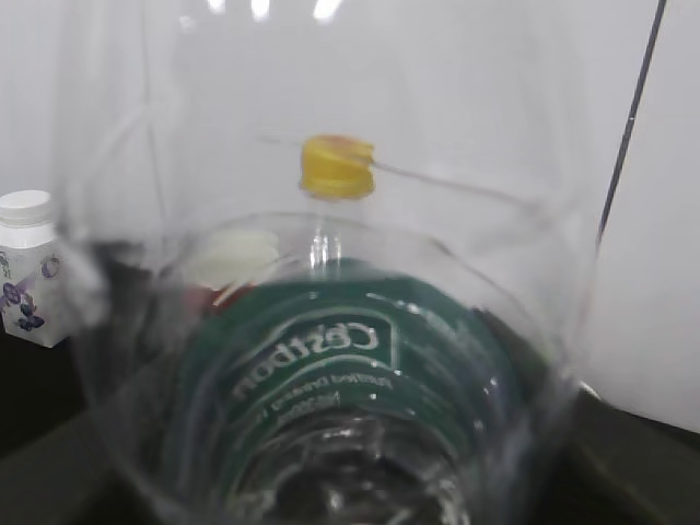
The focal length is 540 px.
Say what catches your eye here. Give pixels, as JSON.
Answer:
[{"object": "green label", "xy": [328, 362]}, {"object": "yellow cap", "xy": [337, 166]}]

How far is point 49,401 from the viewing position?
421 millimetres

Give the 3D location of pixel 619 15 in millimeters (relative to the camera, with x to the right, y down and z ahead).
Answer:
(170, -145, 346)

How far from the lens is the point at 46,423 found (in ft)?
1.319

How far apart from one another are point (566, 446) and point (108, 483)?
56 mm

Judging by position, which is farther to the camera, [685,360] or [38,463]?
[685,360]

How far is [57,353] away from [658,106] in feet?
1.653

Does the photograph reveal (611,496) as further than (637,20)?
No

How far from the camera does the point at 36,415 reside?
411 mm

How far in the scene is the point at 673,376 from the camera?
378 mm

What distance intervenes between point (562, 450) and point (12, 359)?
51.4 cm

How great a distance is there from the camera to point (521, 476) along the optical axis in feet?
0.281

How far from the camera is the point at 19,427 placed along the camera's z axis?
0.403m

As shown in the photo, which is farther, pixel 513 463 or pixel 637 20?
pixel 637 20

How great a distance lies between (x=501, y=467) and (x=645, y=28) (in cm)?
33.9

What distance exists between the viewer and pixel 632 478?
6.2 cm

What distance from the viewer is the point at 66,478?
63 mm

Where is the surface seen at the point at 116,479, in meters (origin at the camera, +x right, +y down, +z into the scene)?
(-0.027, 0.028, 0.063)
